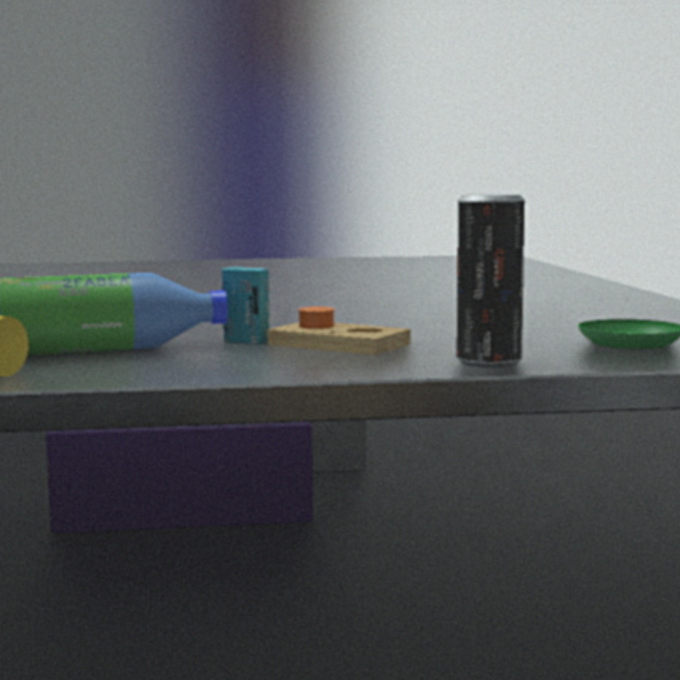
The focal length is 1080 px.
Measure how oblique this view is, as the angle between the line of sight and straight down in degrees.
81°

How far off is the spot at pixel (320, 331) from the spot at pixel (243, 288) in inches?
3.2 inches

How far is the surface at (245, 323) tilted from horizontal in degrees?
90°

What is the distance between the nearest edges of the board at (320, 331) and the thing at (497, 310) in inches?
2.8 inches

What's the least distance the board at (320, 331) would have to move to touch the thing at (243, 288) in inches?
0.2 inches

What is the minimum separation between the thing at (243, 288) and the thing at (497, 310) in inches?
7.4 inches

